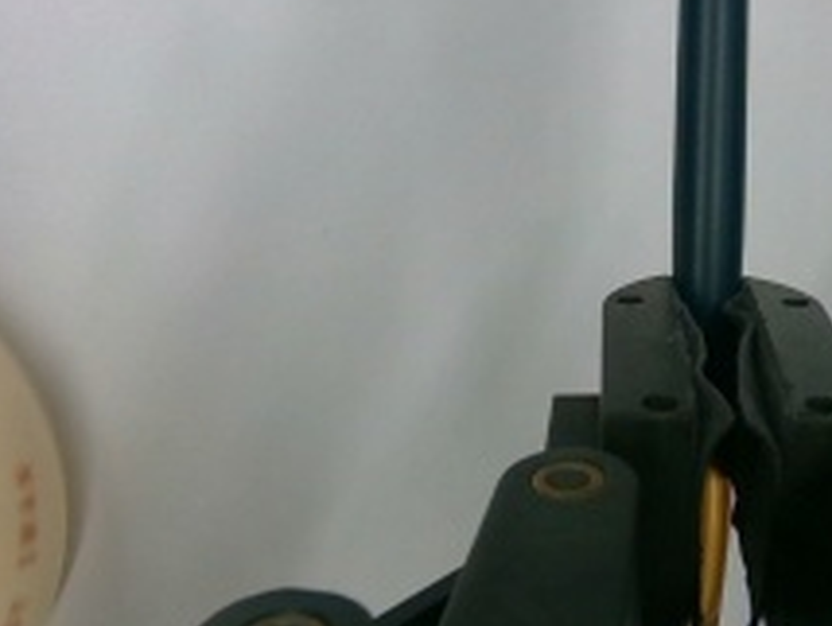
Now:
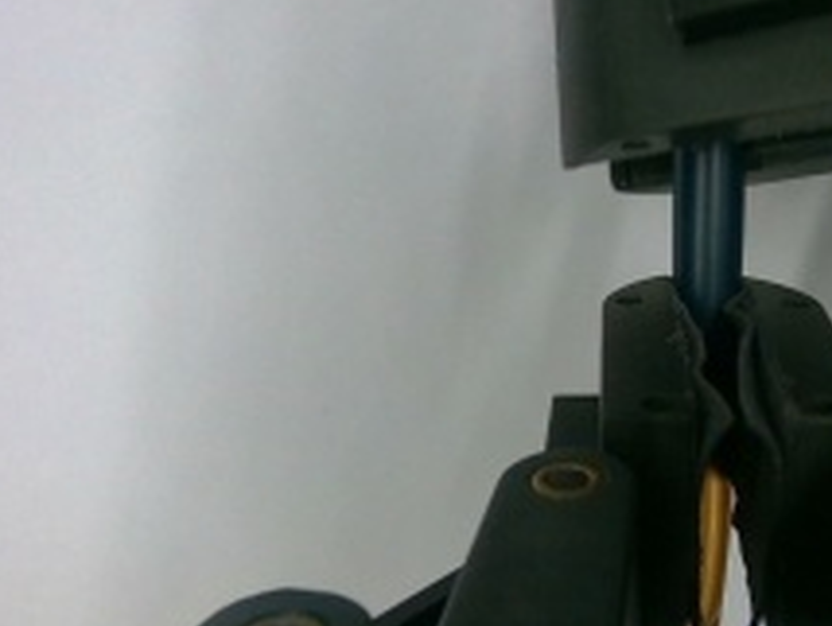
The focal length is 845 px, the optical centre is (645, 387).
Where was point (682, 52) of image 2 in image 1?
moved
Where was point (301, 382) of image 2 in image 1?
out of view
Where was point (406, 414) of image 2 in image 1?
[591, 23]
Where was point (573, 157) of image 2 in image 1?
moved
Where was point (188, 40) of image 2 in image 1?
out of view
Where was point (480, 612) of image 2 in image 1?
on the gripper
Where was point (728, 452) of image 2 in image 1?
on the gripper
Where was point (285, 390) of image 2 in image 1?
out of view
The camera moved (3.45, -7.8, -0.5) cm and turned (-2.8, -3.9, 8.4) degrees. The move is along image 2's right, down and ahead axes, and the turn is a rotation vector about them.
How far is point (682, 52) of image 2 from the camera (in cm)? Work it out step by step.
Match in image 1: it moved, so can't triangulate
Depth by eye ≈ 7.3 cm
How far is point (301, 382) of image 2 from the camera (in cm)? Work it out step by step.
Match in image 1: out of view, so can't triangulate
Depth by eye ≈ 15.6 cm
